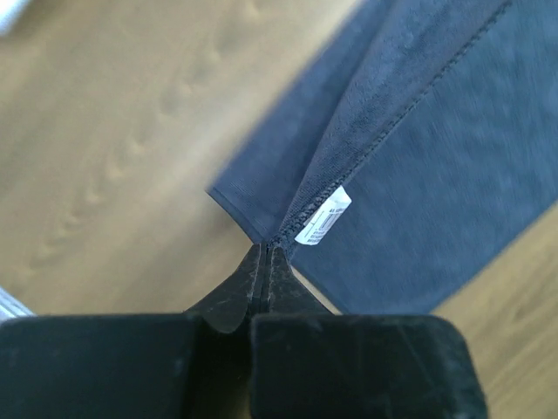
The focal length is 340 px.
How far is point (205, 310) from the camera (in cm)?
7.9
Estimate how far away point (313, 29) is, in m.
0.211
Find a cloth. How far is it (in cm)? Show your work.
Position in the image: (464, 174)
Opposite edges: (323, 51), (525, 226)
Size in the image = √((525 − 323)² + (226 − 51)²) = 267 px
Actual size ≈ 18.4 cm
Depth = focal length × actual size / size in the image = 340 × 18.4 / 267 = 23.4 cm
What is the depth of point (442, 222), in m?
0.234
